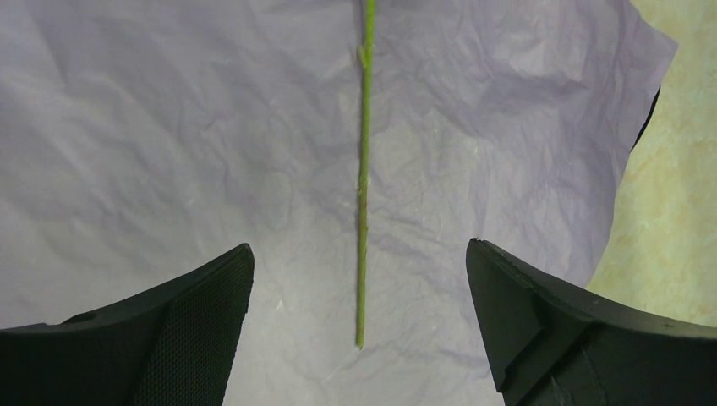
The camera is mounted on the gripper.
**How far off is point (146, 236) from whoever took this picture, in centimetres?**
Approximately 20.6 cm

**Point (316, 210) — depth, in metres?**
Approximately 0.255 m

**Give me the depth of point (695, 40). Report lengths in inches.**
Approximately 16.9 in

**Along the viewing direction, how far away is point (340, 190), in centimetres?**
Approximately 26.0 cm

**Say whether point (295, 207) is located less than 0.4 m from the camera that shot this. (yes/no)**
Yes

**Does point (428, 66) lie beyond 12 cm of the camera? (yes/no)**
Yes

